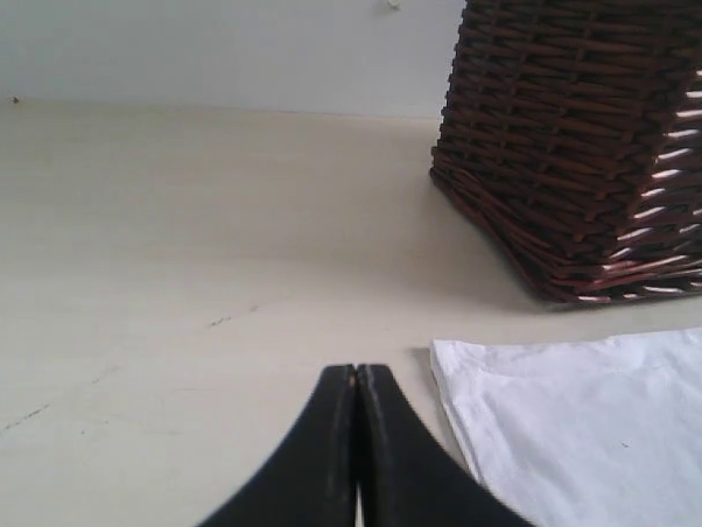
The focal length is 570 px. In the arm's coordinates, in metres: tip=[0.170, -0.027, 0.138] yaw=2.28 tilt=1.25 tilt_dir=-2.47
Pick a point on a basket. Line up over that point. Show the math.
Basket: pixel (597, 150)
Spot straight below the gripper: below the image
Gap right in the image ≈ 0.167 m
Gap up in the image ≈ 0.257 m
Image right, in the arm's axes = (cos(yaw), sin(yaw)) = (cos(2.28), sin(2.28)) = (-0.651, 0.759)
Image up, in the arm's axes = (-sin(yaw), cos(yaw)) = (-0.759, -0.651)
Move = gap right * image right + gap up * image up = 0.167 * (-0.651, 0.759) + 0.257 * (-0.759, -0.651) = (-0.304, -0.041) m
New position = tip + move = (0.170, -0.027) + (-0.304, -0.041) = (-0.134, -0.068) m
Length of the move = sqrt((-0.304)^2 + (-0.041)^2) = 0.307 m
Lined up to begin with (within 0.02 m)? 0.307 >= 0.02, so no
